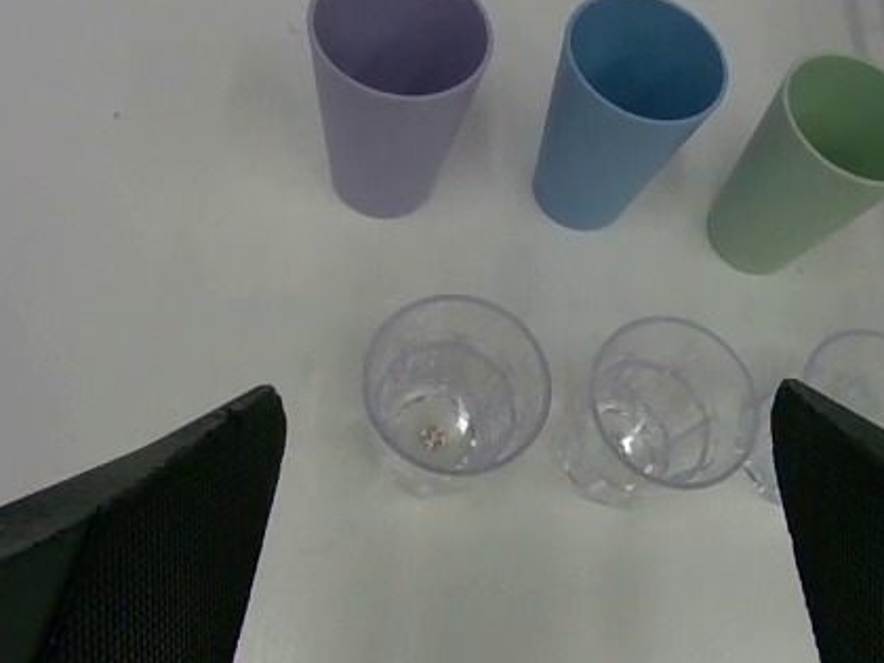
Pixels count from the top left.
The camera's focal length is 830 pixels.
Question: Left or right of the claw is the lavender tumbler at x=398, y=32? Tell me briefly.
Answer: The lavender tumbler at x=398, y=32? left.

Question: how far ahead along the gripper direction is the blue cup
Measure in centimeters. No need to be exact. Tell me briefly.
Answer: Still 32 centimetres.

Question: How far to go forward till I'm level with the lavender tumbler at x=398, y=32 (centimeters)? No need to be exact. Tell me briefly.
Answer: Around 30 centimetres forward.

Question: Does the end effector need a leftward or rightward shift to align with the pale green tumbler at x=838, y=142? Tell me briefly.
Answer: Easy: right.

Question: lateral delta fingertips to the blue cup
Measure in centimeters. No need to be exact. Tell me briefly.
Answer: I'd say 7 centimetres right.

Question: What's the along-axis gap between the gripper tips and the pale green tumbler at x=838, y=142 (centimeters)? No need to be exact. Tell me briefly.
Answer: That'd be 30 centimetres.

